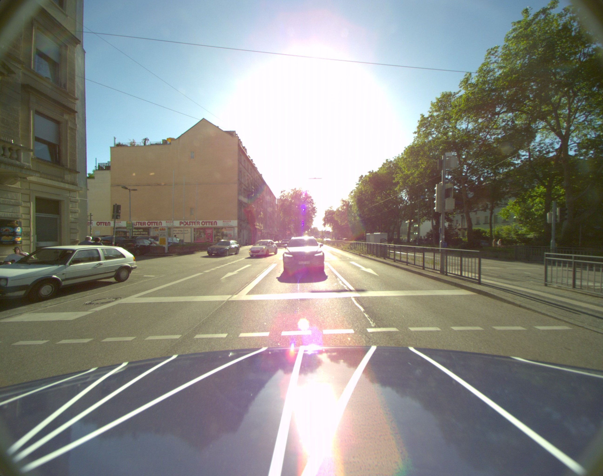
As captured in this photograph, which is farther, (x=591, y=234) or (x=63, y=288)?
(x=591, y=234)

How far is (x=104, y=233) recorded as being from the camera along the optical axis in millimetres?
39916

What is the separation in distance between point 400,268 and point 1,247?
52.1 feet

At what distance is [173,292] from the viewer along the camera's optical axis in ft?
23.3

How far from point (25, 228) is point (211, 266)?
301 inches

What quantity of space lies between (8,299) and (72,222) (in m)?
7.03

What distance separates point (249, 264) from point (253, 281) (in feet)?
18.3

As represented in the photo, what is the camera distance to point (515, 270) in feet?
32.5

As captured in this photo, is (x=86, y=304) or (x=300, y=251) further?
(x=300, y=251)

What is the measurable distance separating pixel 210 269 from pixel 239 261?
4.06 m

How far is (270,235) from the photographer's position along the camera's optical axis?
73.1 metres

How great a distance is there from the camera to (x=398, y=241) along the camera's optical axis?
46.7 metres

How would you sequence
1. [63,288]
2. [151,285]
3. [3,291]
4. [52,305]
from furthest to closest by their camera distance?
[151,285], [63,288], [52,305], [3,291]

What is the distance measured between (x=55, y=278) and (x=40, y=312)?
1060 millimetres

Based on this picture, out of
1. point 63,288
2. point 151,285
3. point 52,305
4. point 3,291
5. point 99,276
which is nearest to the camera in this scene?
point 3,291

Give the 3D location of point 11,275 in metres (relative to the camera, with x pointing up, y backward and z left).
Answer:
(-0.91, -5.54, 7.61)

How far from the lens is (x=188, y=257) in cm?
1839

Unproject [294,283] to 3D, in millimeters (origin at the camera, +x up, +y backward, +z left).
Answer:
(-1624, -7982, 305)

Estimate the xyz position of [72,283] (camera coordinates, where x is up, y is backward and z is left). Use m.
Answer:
(-1.29, -6.41, 6.96)

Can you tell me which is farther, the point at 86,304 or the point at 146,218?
the point at 146,218

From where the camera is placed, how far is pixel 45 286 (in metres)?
5.77

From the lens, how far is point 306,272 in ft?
34.6

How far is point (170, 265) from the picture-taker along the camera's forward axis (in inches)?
538
